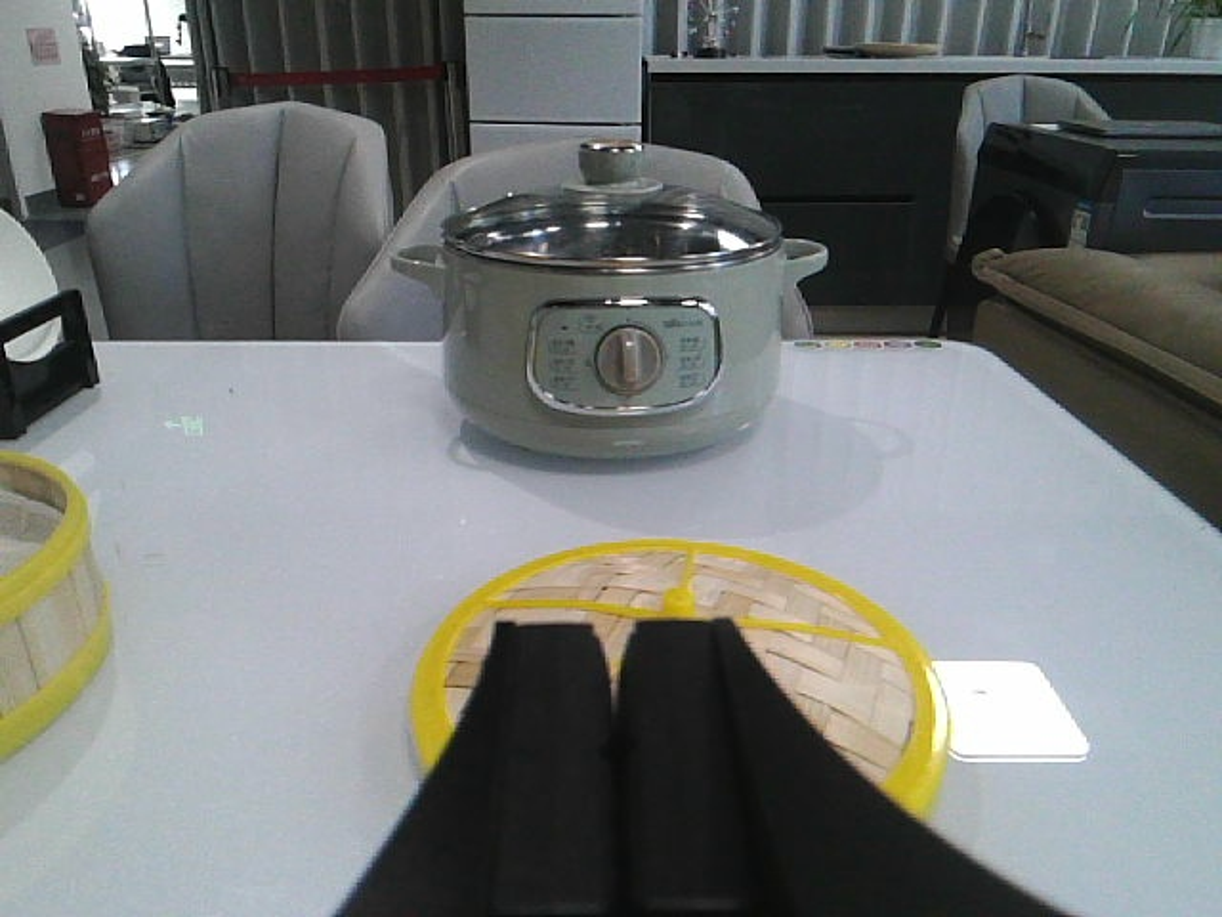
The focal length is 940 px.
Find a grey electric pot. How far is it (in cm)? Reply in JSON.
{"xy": [613, 297], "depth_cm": 56.0}
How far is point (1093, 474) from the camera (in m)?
0.624
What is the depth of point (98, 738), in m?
0.384
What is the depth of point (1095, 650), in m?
0.445
